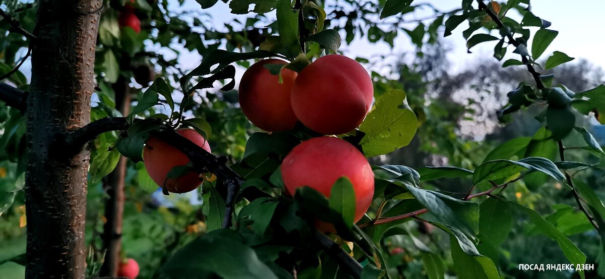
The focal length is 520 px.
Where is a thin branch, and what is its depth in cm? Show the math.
Position in the image: (426, 211)
Endpoints: (359, 226), (521, 176)
Size in pixels = sqrt((521 - 359)^2 + (226 - 176)^2) = 170 px
Real size ≈ 8.5 cm
Depth = focal length * real size / size in pixels = 520 * 8.5 / 170 = 26.0 cm
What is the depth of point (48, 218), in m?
0.302
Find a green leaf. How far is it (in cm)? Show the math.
Position in the image: (516, 169)
Endpoints: (475, 171), (556, 167)
Size in pixels = sqrt((556 - 475)^2 + (171 - 167)^2) = 81 px
Real size ≈ 4.0 cm
Depth = focal length * real size / size in pixels = 520 * 4.0 / 81 = 25.7 cm
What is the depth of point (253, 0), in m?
0.256
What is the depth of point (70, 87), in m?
0.310
